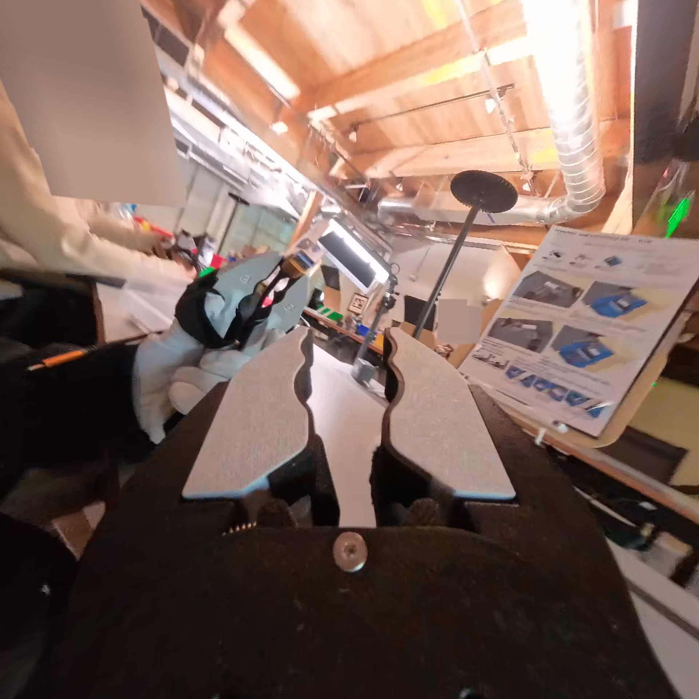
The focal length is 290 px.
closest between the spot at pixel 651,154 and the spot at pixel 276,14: The spot at pixel 651,154.
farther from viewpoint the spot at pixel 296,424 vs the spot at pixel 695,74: The spot at pixel 695,74.
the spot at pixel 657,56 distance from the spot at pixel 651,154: 2.2 feet.
